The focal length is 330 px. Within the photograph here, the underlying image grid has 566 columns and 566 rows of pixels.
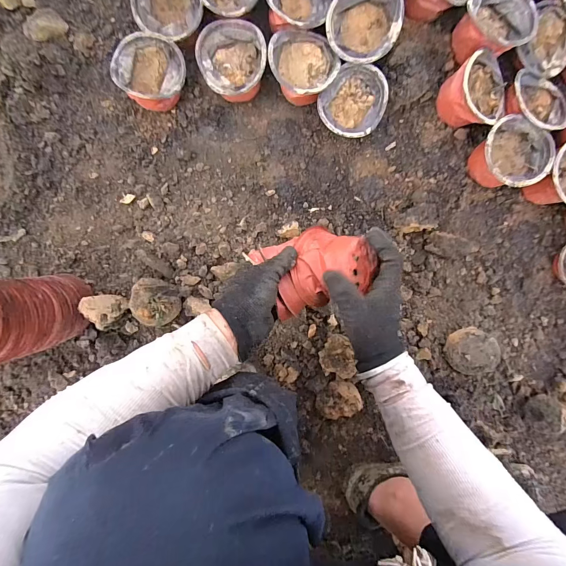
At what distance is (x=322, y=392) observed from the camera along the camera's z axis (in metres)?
0.529

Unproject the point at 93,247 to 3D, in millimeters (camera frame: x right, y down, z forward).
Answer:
(-303, -57, 524)

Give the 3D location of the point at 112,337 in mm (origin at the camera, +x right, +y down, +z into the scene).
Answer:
(-266, 85, 513)

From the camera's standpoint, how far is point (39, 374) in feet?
1.782

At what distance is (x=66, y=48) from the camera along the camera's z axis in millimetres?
473

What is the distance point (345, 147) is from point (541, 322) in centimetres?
44.7

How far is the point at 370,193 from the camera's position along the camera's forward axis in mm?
533

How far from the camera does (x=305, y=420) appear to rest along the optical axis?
1.841ft

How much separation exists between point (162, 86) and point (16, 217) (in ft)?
0.986

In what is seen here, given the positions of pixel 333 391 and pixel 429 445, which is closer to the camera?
pixel 429 445

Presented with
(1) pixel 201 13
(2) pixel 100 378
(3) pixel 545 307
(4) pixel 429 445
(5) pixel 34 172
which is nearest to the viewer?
(2) pixel 100 378

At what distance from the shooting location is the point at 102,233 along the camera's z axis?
52.1 cm

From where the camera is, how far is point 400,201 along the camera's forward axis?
1.761 ft

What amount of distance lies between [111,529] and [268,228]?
43.7 centimetres

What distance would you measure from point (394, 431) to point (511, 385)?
36.2cm

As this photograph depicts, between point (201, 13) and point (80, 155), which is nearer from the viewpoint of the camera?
point (201, 13)

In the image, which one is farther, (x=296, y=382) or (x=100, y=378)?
(x=296, y=382)

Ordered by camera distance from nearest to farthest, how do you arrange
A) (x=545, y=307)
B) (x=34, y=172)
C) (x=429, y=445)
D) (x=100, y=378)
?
1. (x=100, y=378)
2. (x=429, y=445)
3. (x=34, y=172)
4. (x=545, y=307)

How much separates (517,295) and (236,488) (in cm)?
57.9

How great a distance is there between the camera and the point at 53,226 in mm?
519

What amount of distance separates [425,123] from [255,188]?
0.288 meters

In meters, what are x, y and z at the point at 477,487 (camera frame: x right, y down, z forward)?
(0.173, 0.183, 0.293)

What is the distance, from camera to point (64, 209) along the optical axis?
519 millimetres
